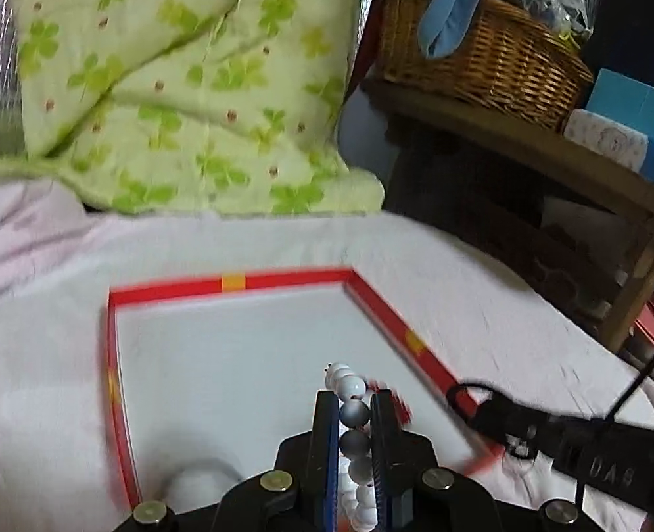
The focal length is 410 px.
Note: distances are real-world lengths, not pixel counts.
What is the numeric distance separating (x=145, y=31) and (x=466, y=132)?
66.6 cm

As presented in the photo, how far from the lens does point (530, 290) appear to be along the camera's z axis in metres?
0.614

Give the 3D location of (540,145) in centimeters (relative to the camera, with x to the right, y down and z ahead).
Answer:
(34.0, -20.2, 56.7)

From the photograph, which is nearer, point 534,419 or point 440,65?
point 534,419

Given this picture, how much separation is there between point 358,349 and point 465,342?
140 millimetres

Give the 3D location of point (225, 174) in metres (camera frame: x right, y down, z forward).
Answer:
(-0.189, -0.171, 0.721)

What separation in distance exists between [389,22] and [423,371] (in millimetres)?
739

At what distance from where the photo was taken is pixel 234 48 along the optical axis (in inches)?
30.26

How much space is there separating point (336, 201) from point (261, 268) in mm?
268

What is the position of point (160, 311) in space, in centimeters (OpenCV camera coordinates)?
(-16.1, 4.1, 36.6)

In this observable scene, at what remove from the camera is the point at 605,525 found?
0.225 m

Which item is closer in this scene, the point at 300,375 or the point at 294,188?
the point at 300,375

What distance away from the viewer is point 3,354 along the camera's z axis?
0.274m

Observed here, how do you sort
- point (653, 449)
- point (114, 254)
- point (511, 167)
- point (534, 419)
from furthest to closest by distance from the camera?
point (511, 167)
point (114, 254)
point (534, 419)
point (653, 449)

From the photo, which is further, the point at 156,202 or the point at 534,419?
the point at 156,202

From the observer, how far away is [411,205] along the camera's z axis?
1227mm

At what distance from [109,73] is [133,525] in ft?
2.648

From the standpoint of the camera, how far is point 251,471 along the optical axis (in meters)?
0.239

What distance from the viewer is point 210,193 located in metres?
0.663

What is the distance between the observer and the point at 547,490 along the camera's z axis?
258 millimetres

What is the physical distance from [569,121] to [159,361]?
0.822m

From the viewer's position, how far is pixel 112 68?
631 mm

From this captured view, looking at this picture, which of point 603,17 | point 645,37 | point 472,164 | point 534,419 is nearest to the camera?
point 534,419
